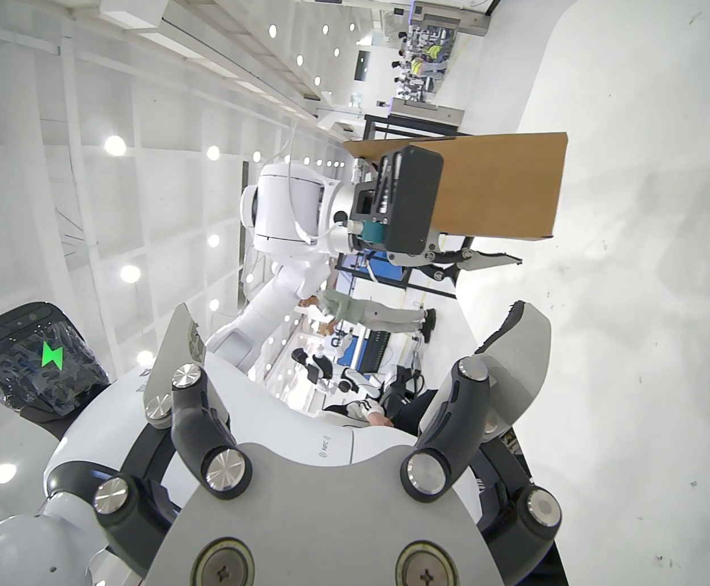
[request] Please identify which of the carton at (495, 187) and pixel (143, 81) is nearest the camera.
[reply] Looks like the carton at (495, 187).
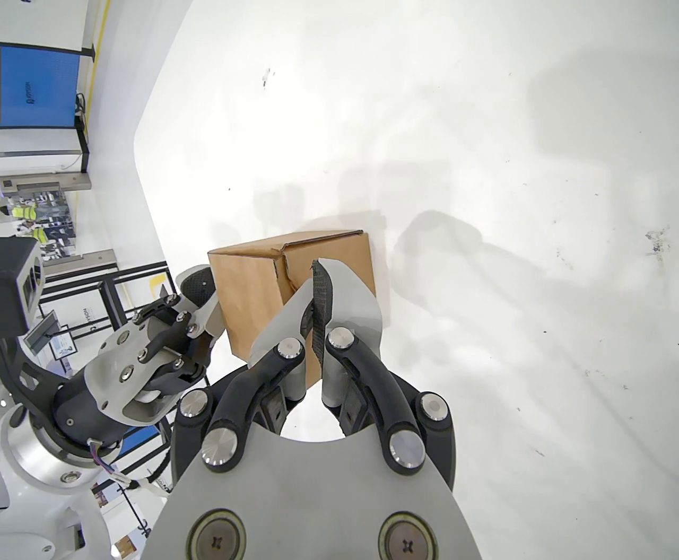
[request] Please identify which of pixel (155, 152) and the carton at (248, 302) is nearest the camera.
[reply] Looks like the carton at (248, 302).
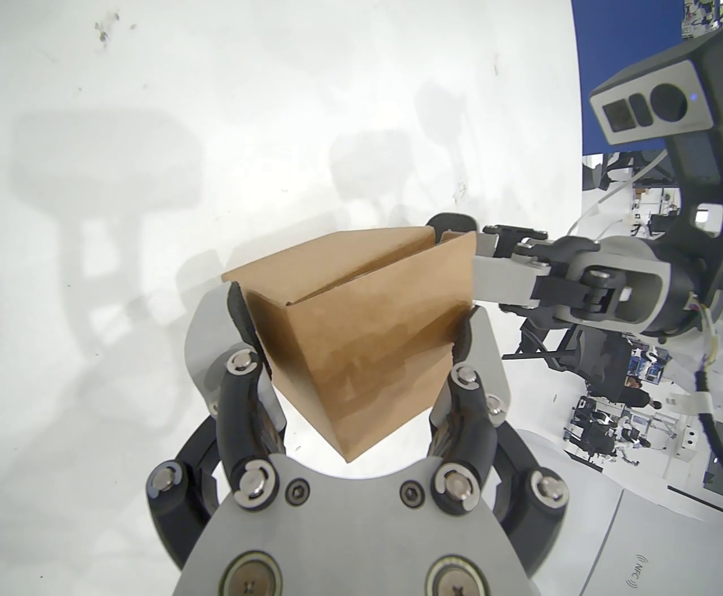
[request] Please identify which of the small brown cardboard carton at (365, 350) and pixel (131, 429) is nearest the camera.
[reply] Looks like the small brown cardboard carton at (365, 350).
